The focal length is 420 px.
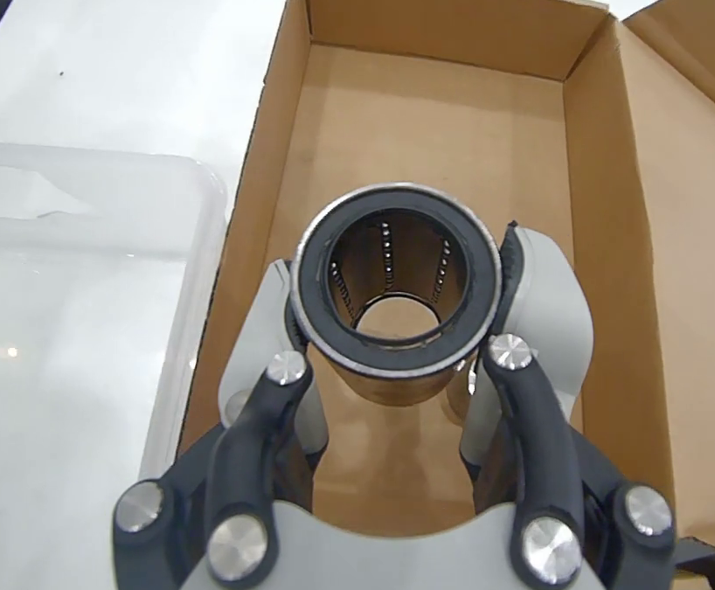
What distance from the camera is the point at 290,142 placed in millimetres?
289

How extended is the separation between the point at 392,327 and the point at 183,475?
0.176 metres

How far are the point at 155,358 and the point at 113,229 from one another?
0.076 metres

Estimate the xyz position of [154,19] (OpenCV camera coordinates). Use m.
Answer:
(-0.160, -0.213, 0.323)

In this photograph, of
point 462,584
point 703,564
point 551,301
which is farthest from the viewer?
point 703,564

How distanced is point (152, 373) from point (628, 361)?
10.43 inches

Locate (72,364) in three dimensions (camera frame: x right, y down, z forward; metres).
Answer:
(-0.161, 0.039, 0.256)

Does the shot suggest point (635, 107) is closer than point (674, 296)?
No

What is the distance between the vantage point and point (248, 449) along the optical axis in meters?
0.076

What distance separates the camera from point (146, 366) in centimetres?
25.6

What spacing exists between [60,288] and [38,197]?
0.237 feet

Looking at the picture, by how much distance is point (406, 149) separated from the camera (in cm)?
28.8

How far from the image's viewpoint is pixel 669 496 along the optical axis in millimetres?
171

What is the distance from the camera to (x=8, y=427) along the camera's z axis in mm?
247

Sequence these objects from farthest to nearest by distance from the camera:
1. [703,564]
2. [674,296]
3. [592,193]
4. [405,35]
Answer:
[405,35]
[592,193]
[674,296]
[703,564]

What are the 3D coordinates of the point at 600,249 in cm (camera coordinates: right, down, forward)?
(15.0, -2.7, 24.3)

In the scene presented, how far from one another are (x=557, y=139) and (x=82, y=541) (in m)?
0.383

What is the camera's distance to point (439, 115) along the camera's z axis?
11.60 inches

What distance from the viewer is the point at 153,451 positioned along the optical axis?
0.151 m

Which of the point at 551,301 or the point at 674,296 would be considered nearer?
the point at 551,301

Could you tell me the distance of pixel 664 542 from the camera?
62 mm

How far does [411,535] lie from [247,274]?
6.43 inches

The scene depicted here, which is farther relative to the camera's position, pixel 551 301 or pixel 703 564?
pixel 703 564
